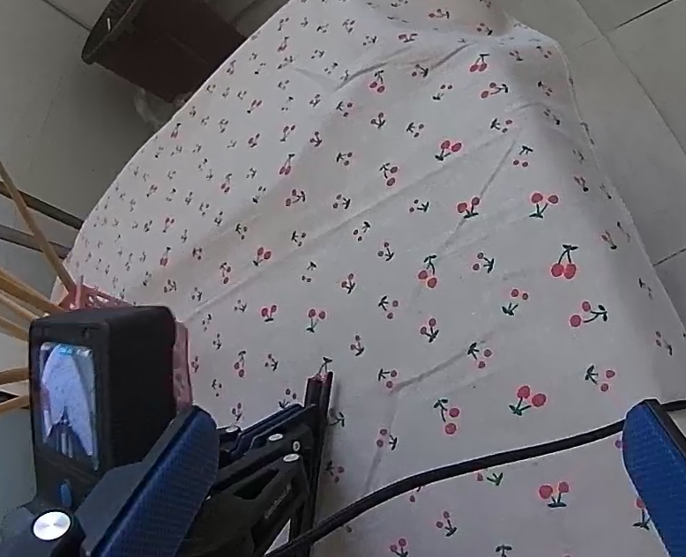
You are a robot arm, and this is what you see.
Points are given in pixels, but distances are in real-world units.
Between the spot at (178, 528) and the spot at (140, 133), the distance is 47.5 in.
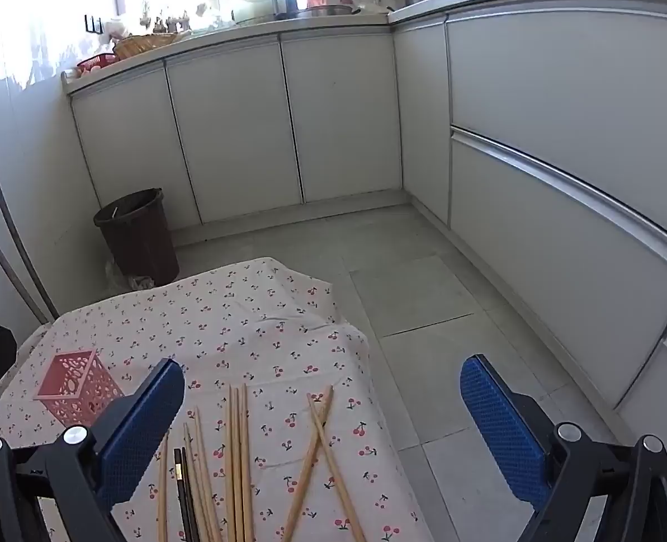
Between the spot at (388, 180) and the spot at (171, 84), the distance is 35.6 in.
